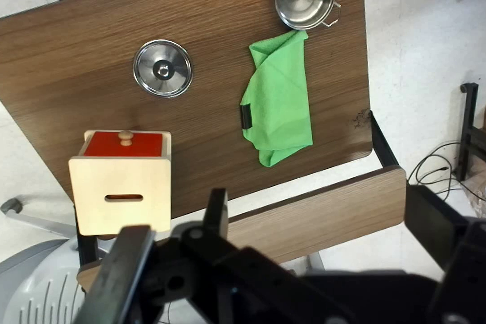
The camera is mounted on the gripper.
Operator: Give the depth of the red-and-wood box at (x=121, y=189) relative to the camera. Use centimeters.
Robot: 53.3 cm.
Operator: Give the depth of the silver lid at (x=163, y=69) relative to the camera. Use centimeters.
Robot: 56.5 cm.
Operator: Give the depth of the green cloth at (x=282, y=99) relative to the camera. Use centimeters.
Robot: 61.0 cm.
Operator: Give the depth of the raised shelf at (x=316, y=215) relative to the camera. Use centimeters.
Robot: 61.1 cm.
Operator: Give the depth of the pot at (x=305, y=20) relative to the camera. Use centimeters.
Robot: 55.9 cm.
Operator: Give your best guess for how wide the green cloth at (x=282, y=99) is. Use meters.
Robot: 0.126 m.
